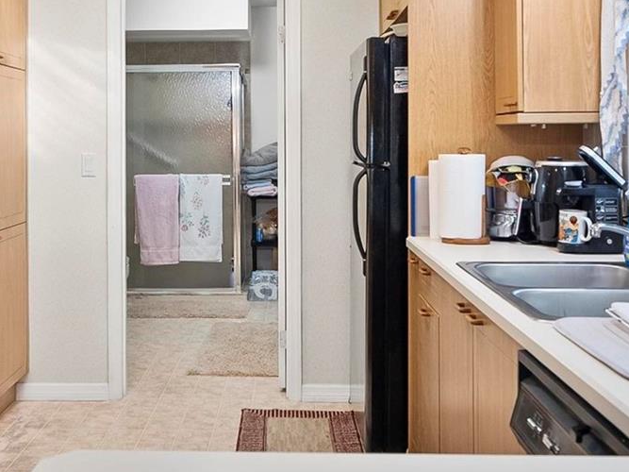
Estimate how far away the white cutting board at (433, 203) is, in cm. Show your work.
Endpoints: (433, 159), (434, 238)
Actual span ≈ 29.8 cm
Apparent span = √((434 - 433)² + (238 - 159)²) = 79 px
Focal length ≈ 790 px
Depth = focal length × actual span / apparent span = 790 × 29.8 / 79 = 298.0 cm
